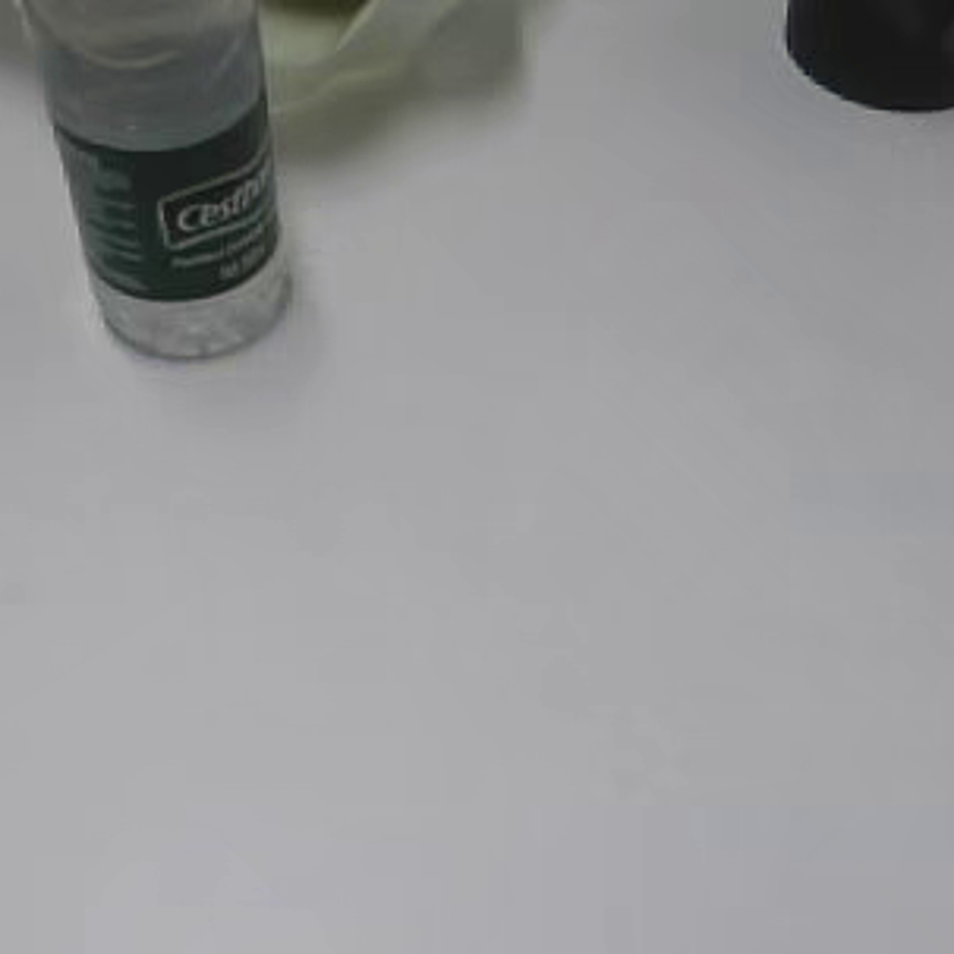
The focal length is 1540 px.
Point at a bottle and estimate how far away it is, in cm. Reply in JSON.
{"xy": [152, 80], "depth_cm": 38.7}
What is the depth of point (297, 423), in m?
0.45
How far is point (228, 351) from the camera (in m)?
0.47
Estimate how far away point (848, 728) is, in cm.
39.4
